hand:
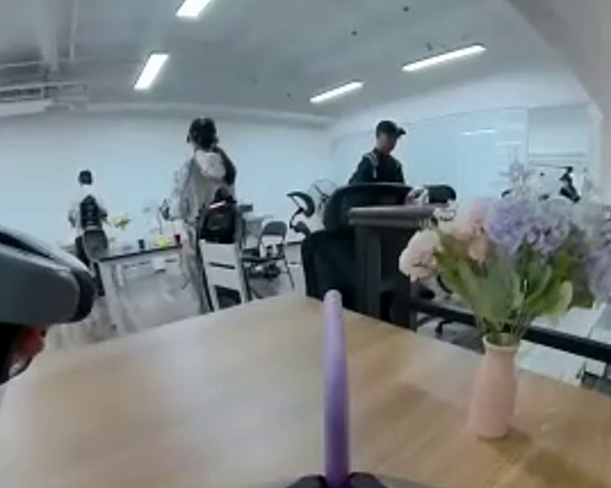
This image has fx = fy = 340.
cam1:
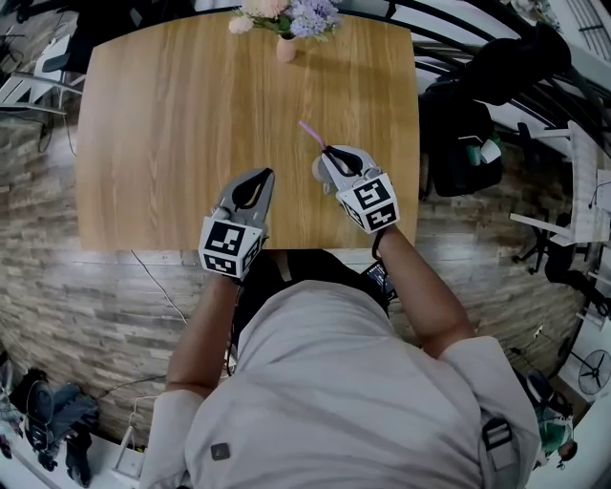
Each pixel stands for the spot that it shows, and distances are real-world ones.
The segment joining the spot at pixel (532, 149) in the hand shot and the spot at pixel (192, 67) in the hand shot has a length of 5.69 metres.
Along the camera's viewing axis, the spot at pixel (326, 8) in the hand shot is 4.46 metres out.
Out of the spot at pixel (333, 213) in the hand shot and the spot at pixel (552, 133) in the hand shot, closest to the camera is the spot at pixel (333, 213) in the hand shot.
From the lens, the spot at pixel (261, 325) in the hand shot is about 0.85 metres away.
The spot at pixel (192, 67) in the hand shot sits 5.87 metres from the camera.
